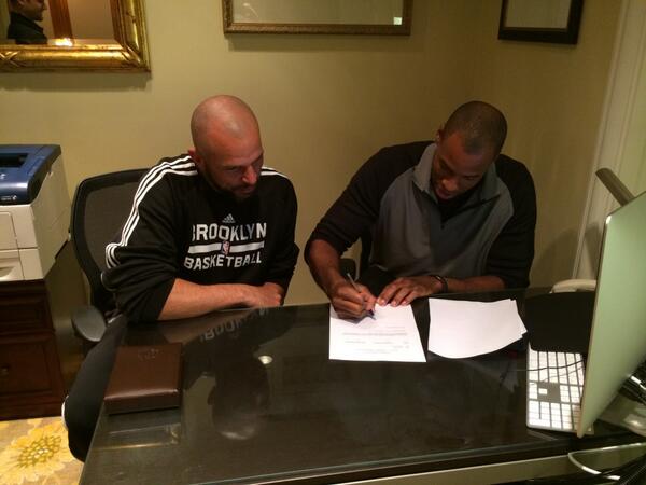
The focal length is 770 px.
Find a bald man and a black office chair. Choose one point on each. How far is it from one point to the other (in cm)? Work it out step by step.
Bald man: pixel (194, 245), depth ~ 196.1 cm
Black office chair: pixel (94, 239), depth ~ 212.5 cm
Offset across the image ~ 30.5 cm
Depth offset = 212.5 - 196.1 = 16.4 cm
Distance = sqrt(offset across the image**2 + depth offset**2) = sqrt(30.5**2 + 16.4**2) = 34.6 cm
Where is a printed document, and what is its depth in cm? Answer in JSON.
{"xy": [472, 327], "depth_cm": 177.7}
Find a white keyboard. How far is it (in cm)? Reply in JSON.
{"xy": [555, 389], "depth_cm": 154.5}
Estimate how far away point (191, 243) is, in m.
1.957
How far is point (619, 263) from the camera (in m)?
1.270
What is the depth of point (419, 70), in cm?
279.7
